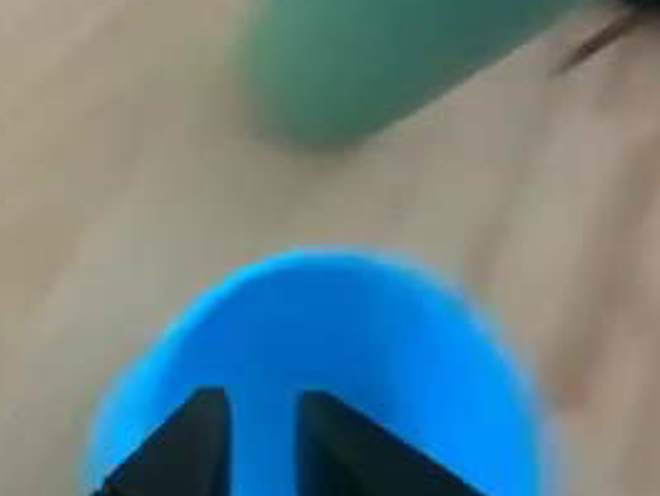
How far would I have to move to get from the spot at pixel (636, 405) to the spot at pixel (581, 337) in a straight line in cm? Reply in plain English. The straight-line distance between the spot at pixel (636, 405) and the spot at pixel (581, 337) is 5.1 cm.
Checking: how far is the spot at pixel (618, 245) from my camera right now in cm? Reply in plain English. The spot at pixel (618, 245) sits 55.8 cm from the camera.
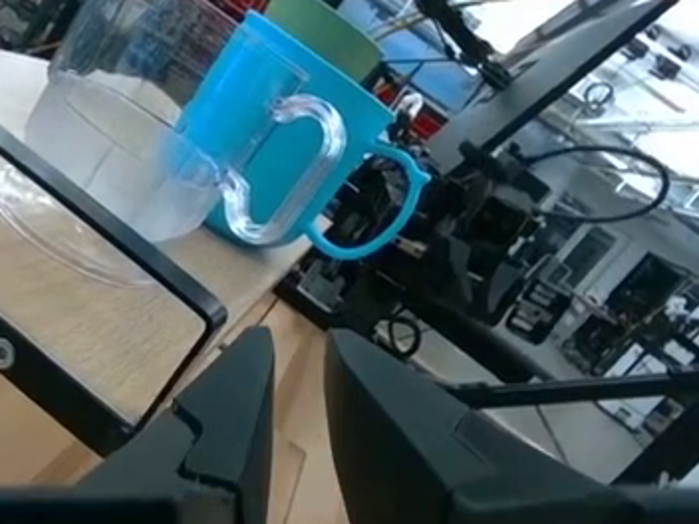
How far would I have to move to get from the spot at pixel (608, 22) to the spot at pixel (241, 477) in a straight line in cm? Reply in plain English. The straight-line distance between the spot at pixel (608, 22) and the spot at pixel (241, 477) is 116.4 cm.
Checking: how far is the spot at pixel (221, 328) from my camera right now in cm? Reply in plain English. The spot at pixel (221, 328) sits 13.4 cm from the camera.
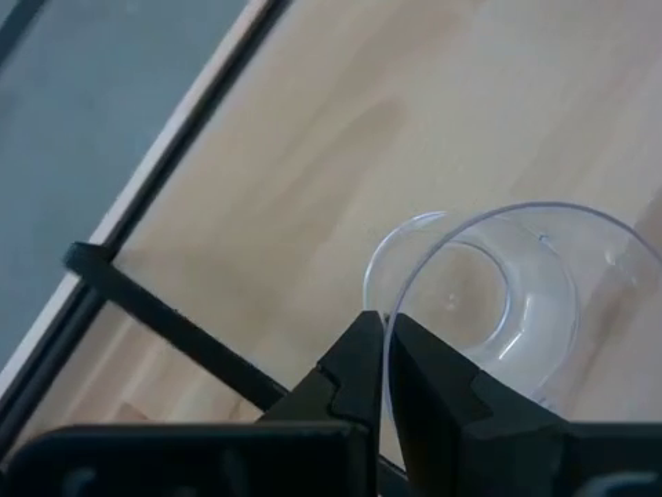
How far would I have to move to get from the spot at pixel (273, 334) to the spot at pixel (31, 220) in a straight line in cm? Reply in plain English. The straight-line distance between the spot at pixel (273, 334) and the spot at pixel (31, 220) is 126.7 cm.
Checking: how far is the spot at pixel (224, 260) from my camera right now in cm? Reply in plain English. The spot at pixel (224, 260) sits 21.9 cm from the camera.
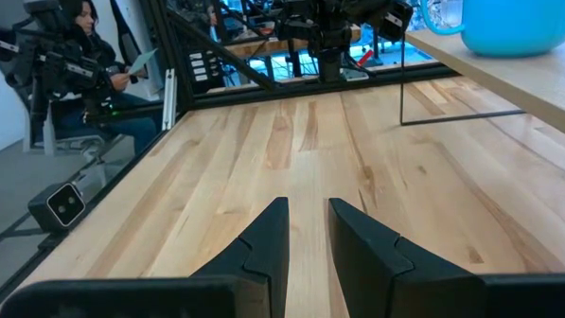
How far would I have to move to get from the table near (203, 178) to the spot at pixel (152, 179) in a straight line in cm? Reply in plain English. The straight-line distance between the table near (203, 178) and the spot at pixel (152, 179) is 8.8 cm.
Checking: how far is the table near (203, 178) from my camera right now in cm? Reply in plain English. The table near (203, 178) sits 46.5 cm from the camera.
